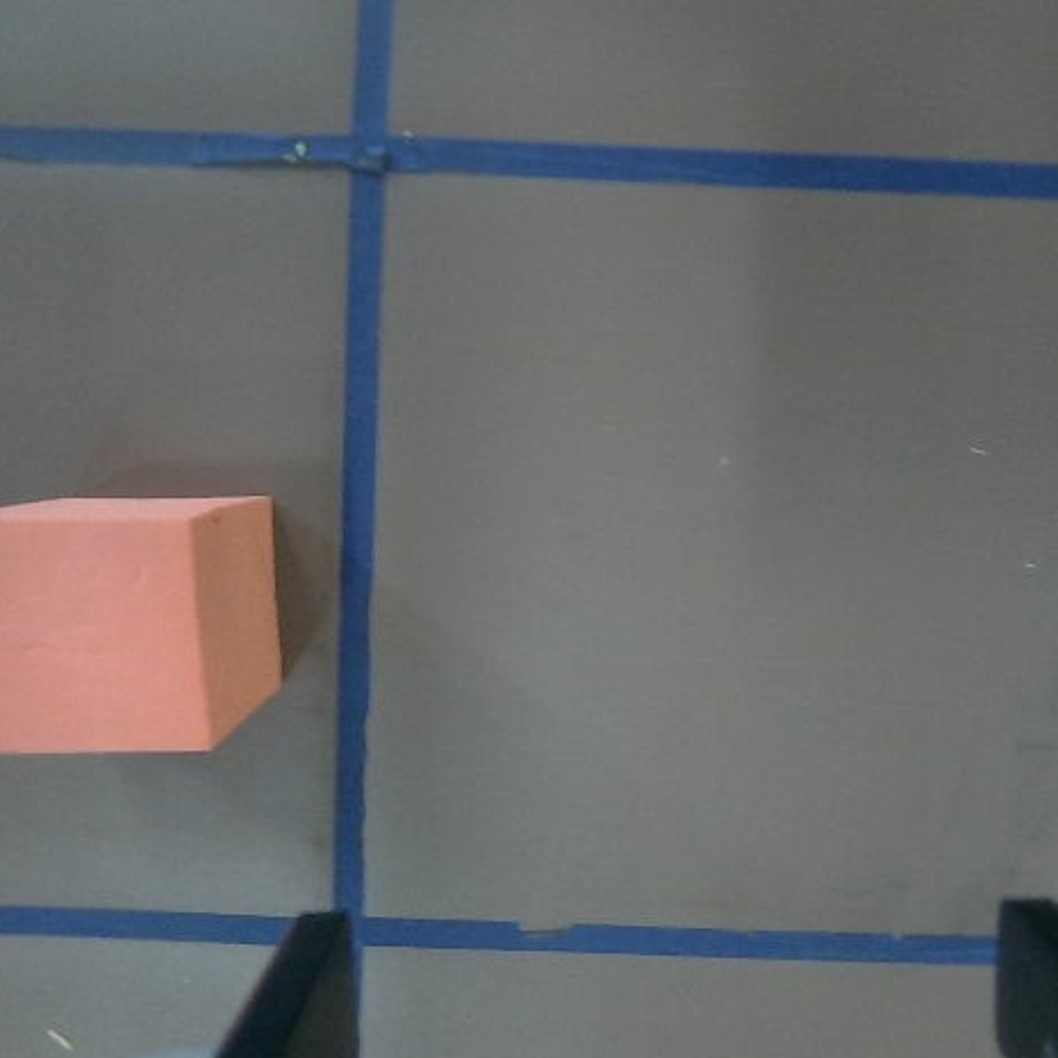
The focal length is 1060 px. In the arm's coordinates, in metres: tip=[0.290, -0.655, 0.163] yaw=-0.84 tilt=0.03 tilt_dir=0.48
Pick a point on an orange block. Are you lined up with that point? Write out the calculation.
Orange block: pixel (117, 620)
Spot straight below the gripper: (628, 698)
Offset right in the picture ≈ -0.127 m
Offset up in the picture ≈ 0.036 m
Picture right, in the arm's axes = (cos(yaw), sin(yaw)) = (cos(-0.84), sin(-0.84)) = (0.667, -0.745)
Picture up, in the arm's axes = (-sin(yaw), cos(yaw)) = (0.745, 0.667)
Move = offset right × picture right + offset up × picture up = -0.127 × (0.667, -0.745) + 0.036 × (0.745, 0.667) = (-0.058, 0.119) m
Target = tip + move = (0.290, -0.655) + (-0.058, 0.119) = (0.232, -0.536) m
Distance to move = √((-0.058)² + 0.119²) = 0.132 m
Lined up (within 0.02 m)? 0.132 ≥ 0.02, so no
